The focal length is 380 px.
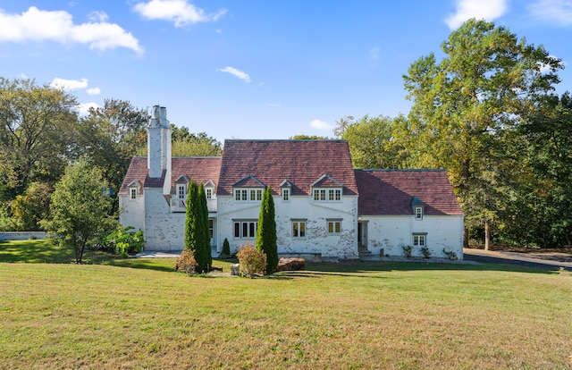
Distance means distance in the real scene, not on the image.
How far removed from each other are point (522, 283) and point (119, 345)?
55.3 ft

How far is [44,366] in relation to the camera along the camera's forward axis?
24.9 feet

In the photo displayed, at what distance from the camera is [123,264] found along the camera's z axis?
75.1 ft

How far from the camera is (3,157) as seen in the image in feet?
122

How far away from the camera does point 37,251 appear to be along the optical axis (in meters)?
26.6

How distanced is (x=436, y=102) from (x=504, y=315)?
27.6 meters

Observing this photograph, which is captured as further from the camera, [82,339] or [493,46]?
[493,46]

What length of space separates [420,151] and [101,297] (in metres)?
31.8

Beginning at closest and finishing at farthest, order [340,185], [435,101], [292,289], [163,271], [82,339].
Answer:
1. [82,339]
2. [292,289]
3. [163,271]
4. [340,185]
5. [435,101]

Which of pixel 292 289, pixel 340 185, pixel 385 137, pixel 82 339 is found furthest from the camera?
pixel 385 137

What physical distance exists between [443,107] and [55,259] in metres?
31.9

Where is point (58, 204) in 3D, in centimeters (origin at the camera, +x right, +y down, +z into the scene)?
(-1290, 109, 2172)

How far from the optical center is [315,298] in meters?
12.7

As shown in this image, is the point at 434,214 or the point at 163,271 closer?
the point at 163,271

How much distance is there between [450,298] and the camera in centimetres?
1356

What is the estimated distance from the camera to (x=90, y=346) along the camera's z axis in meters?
8.37

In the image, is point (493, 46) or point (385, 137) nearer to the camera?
point (493, 46)

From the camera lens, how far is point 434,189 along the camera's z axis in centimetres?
2964

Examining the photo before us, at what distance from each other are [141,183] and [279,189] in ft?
38.9

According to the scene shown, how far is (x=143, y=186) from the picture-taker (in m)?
30.3

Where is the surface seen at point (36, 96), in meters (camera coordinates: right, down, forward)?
(-25.02, -8.82, 38.38)

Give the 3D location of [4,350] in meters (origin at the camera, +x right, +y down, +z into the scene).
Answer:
(-5.91, 3.48, 8.03)

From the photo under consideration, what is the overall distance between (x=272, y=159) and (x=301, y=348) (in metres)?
21.6
